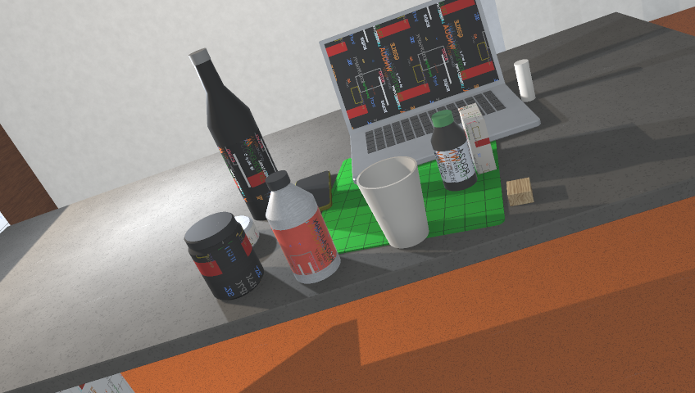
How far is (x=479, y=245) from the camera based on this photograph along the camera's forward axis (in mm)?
688

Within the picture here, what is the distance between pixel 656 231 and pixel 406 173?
5.313ft

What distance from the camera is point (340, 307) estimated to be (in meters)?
2.220

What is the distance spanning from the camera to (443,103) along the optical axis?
1.108m

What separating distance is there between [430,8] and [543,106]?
30.4cm

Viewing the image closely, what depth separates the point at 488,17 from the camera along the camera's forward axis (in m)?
2.624

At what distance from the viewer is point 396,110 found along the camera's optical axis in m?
1.119

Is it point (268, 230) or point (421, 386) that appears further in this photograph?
point (421, 386)

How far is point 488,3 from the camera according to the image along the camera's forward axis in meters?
2.595

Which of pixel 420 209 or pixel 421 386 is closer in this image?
pixel 420 209

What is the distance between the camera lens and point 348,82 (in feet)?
3.678

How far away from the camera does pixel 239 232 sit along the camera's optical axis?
0.753 metres

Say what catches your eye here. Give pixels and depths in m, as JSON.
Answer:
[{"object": "laptop", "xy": [419, 80], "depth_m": 1.106}, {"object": "block", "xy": [520, 191], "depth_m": 0.723}, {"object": "bottle", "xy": [300, 230], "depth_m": 0.697}, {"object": "jar", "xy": [224, 255], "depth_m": 0.736}]

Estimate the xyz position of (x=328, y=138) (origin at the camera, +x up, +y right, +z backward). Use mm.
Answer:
(128, -43, -1207)

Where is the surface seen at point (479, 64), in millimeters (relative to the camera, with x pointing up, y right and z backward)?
(265, 264, -1090)

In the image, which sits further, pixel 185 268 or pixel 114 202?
pixel 114 202

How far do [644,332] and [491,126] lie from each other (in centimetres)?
107.1

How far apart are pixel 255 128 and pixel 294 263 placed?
28.7cm
